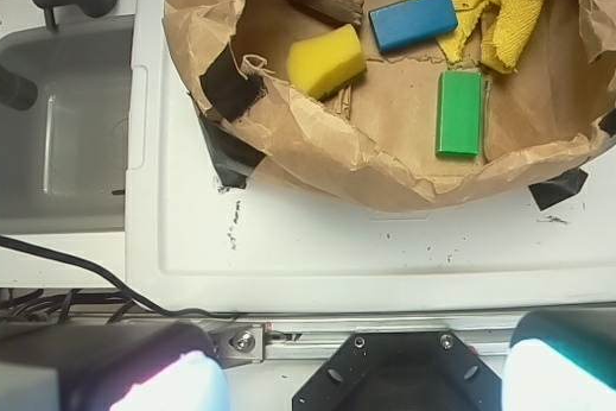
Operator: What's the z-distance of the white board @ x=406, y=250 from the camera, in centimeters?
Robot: 28.7cm from the camera.
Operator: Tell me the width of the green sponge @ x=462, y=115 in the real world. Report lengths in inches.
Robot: Probably around 1.3in.
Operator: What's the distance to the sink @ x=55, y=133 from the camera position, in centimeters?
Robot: Roughly 31.2cm from the viewpoint.
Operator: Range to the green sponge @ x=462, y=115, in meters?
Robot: I'd estimate 0.283m.
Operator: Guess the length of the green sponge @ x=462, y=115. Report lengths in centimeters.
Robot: around 6.4cm
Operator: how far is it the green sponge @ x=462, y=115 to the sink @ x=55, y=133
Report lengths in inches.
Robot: Roughly 13.0in.
